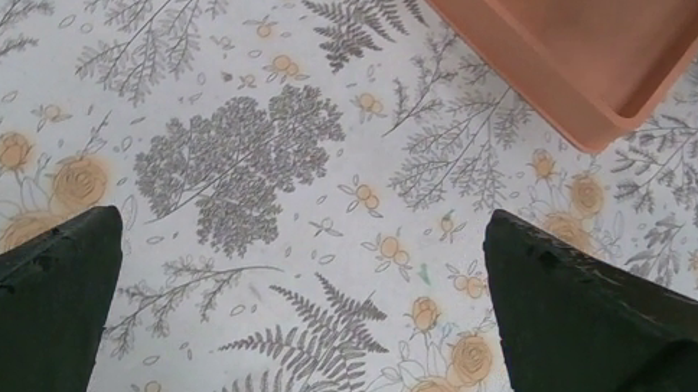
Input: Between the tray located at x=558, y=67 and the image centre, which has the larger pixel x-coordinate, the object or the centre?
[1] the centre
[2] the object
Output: 2
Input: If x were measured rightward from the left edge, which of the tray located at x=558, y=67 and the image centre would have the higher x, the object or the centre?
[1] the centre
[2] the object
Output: 2
